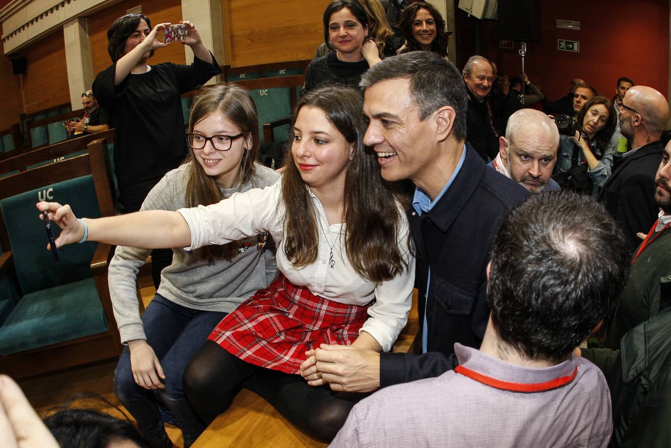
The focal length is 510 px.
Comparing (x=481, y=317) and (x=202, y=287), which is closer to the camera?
(x=481, y=317)

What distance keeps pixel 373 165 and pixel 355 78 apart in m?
1.19

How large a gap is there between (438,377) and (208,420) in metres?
1.06

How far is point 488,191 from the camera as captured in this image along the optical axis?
1.38 m

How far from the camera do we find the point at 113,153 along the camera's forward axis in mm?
3225

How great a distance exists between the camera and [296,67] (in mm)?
4727

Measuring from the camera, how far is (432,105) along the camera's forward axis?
1.40m

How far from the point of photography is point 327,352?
4.23 feet

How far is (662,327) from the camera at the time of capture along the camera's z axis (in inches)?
39.5

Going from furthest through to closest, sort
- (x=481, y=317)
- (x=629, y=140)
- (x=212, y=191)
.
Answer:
(x=629, y=140) > (x=212, y=191) > (x=481, y=317)

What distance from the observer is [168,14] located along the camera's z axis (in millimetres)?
6500

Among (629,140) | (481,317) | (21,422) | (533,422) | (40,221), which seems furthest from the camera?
(629,140)

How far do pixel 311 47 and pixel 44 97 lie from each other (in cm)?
630

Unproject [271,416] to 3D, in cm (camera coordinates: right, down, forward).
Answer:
(-21, 62, 164)

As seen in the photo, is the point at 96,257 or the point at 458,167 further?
the point at 96,257

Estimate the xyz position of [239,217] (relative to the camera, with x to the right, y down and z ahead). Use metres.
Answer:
(-0.28, -0.02, 1.51)

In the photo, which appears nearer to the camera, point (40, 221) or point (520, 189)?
point (520, 189)

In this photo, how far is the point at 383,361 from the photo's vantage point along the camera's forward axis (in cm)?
128

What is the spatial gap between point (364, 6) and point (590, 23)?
5.98 meters

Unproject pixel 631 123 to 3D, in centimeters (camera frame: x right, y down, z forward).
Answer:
(166, -57, 286)

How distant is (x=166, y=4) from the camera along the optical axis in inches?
257

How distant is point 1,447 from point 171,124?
2395 mm

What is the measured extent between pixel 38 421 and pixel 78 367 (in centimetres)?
255
